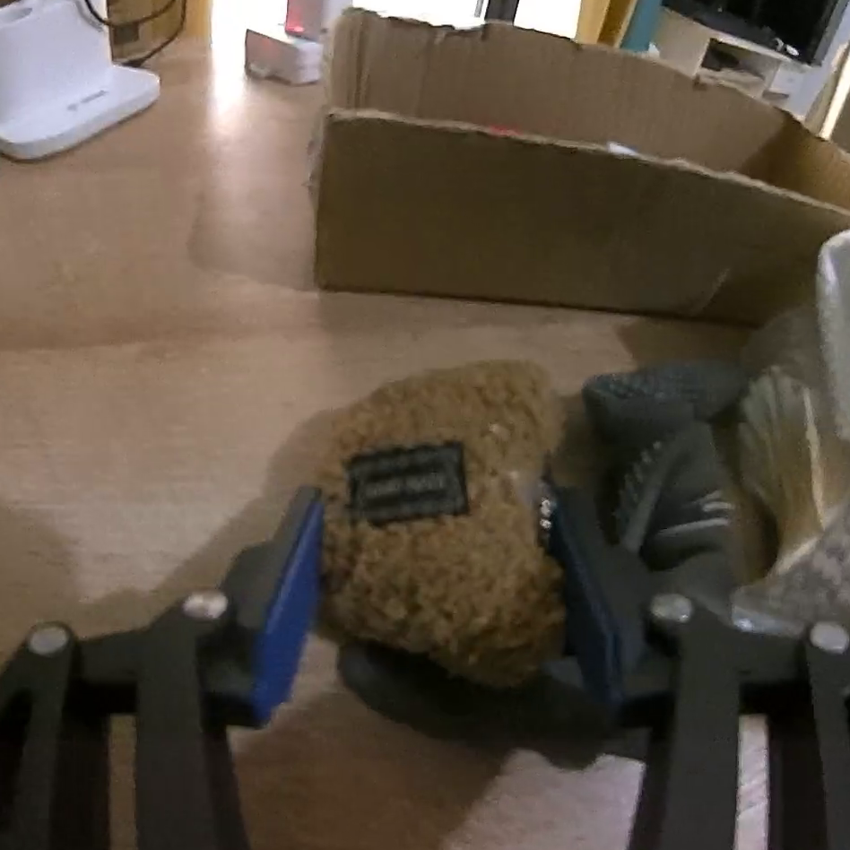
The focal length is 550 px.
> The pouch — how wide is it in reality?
Somewhere near 1.7 inches.
